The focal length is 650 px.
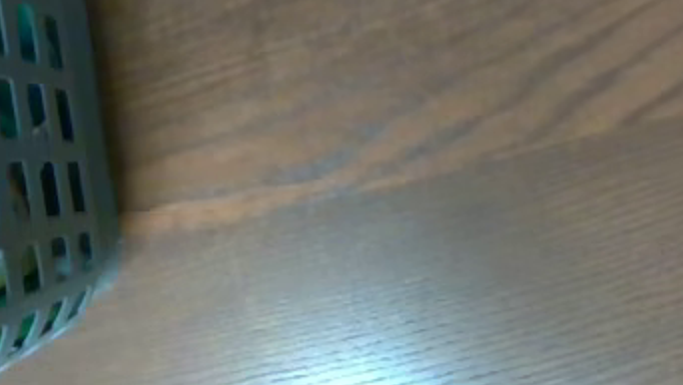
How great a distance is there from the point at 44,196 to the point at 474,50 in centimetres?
22.0

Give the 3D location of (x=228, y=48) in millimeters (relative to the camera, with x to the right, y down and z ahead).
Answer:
(-61, -78, 364)

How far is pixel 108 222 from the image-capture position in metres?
0.371

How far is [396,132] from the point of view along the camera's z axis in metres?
0.345

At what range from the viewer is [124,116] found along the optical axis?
382 millimetres

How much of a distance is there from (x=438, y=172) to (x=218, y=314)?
0.150m

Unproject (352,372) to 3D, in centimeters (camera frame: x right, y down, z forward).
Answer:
(0.7, 10.1, 36.0)

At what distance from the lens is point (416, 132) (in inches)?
13.48

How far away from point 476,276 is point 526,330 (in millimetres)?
39

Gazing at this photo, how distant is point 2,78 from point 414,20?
0.632 feet

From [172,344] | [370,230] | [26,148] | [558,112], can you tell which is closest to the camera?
[26,148]

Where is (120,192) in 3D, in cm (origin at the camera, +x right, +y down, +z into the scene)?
(-12.6, 0.0, 38.6)

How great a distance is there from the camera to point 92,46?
0.383 metres

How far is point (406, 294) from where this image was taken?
35.0 cm

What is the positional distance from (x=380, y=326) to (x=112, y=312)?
161mm

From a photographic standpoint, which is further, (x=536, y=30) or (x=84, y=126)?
(x=84, y=126)

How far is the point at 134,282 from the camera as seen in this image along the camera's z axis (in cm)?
38.8

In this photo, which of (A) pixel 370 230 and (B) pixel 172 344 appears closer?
(A) pixel 370 230

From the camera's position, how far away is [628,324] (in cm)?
32.2

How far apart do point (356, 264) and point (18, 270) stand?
0.161 m

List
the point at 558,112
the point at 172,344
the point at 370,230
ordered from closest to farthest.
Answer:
the point at 558,112, the point at 370,230, the point at 172,344

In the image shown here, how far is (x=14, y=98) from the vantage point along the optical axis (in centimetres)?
29.5

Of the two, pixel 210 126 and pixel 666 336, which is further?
pixel 210 126
